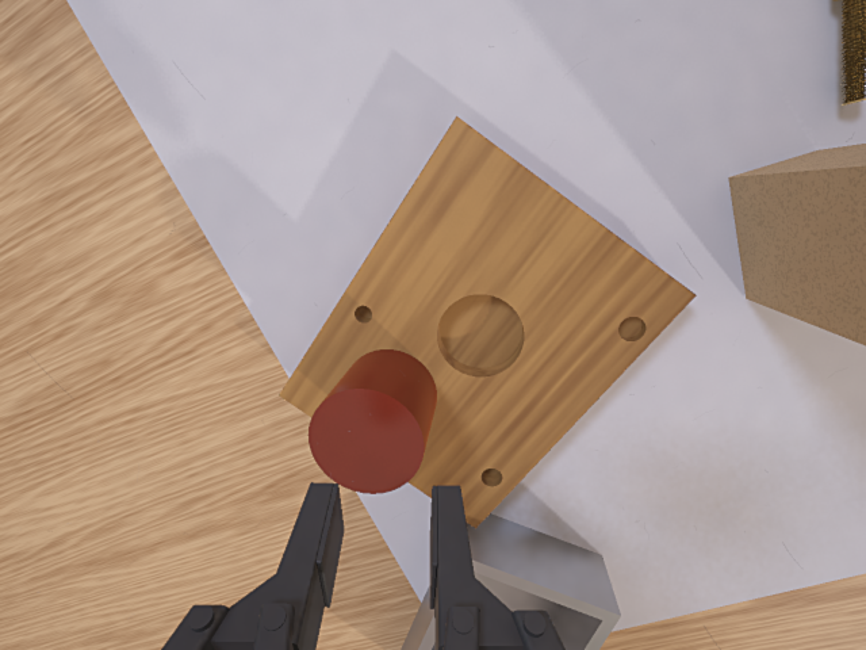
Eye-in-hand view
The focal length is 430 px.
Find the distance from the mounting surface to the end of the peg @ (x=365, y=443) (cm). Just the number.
4.2
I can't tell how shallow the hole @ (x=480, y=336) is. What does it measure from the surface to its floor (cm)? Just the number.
1.1
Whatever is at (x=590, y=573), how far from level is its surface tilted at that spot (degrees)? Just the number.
90
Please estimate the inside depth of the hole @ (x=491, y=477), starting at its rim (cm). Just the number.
1.0
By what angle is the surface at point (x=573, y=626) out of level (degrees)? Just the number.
90
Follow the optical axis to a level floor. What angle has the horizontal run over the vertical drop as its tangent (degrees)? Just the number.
18
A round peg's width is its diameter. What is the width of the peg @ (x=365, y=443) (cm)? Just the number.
4.4
